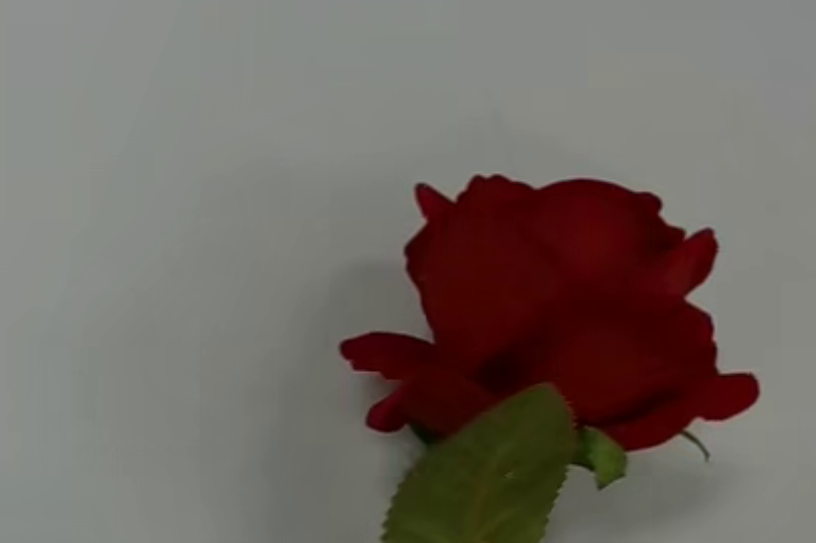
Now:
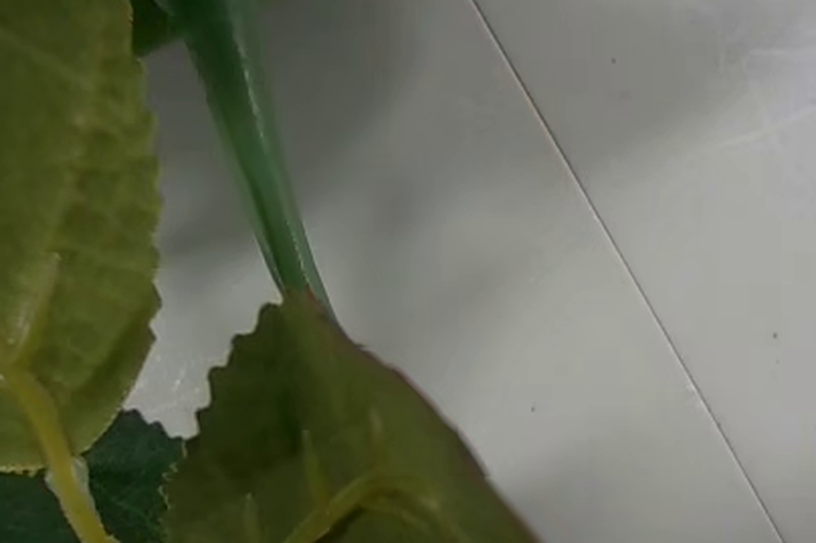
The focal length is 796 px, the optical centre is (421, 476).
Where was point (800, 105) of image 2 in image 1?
[718, 526]
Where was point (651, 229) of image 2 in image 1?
out of view
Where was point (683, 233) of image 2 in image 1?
out of view
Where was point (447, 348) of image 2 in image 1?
out of view
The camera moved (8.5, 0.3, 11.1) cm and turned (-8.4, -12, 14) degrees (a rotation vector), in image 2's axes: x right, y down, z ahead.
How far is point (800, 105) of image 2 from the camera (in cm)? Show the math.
In image 1: (718, 526)
Lens distortion: small
Without the rotation = (718, 526) rotated by (8.4, 12, -14) degrees = (918, 304)
Shift in y = 304 - 105 = 199 px
Pixels from centre = 304 - 476 = -172 px
Depth = (focal length * move down - pixels from centre * move ahead) / shift = (796 * 0.3 - (-172) * 11.1) / 199 = (238.8 - (-1909.2)) / 199 = 2148 / 199 = 10.8 cm
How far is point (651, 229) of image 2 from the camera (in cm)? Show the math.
In image 1: out of view, so can't triangulate
Depth by eye ~ 10.6 cm
